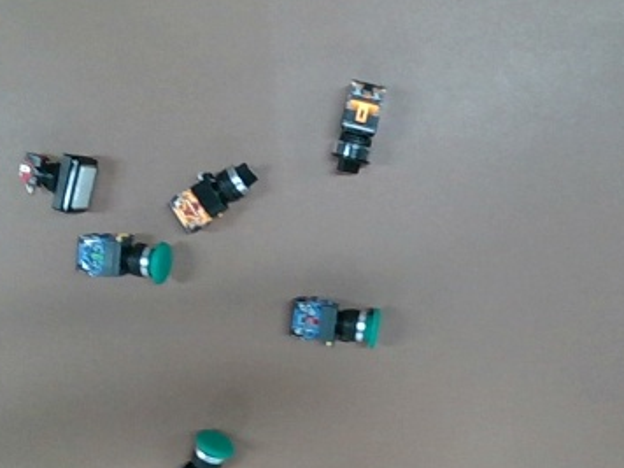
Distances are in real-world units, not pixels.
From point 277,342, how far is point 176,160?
0.624ft

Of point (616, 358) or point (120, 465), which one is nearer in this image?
point (616, 358)

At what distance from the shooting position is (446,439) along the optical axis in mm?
630

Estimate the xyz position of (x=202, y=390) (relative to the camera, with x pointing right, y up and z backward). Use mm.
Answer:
(-104, -150, -644)

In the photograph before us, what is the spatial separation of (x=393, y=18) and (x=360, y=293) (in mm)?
243

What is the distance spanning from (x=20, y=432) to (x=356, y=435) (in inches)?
13.03

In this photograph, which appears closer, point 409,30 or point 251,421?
point 409,30

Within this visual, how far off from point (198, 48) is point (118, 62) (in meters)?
0.073

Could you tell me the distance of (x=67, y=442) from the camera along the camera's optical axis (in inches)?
25.99

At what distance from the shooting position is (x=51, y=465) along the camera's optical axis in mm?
664

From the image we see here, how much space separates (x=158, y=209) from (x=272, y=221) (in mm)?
105

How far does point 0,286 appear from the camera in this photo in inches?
25.55

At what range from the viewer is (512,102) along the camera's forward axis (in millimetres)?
596

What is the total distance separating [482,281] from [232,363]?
0.807ft

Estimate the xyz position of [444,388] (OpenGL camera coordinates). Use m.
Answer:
(0.125, -0.146, -0.625)

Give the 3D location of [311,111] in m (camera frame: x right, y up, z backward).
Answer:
(0.000, 0.107, -0.610)

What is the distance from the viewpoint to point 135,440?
65.4 centimetres

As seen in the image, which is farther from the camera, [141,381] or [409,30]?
[141,381]

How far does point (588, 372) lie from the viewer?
613 mm

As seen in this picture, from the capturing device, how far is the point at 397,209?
612mm

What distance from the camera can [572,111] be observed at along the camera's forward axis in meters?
0.592
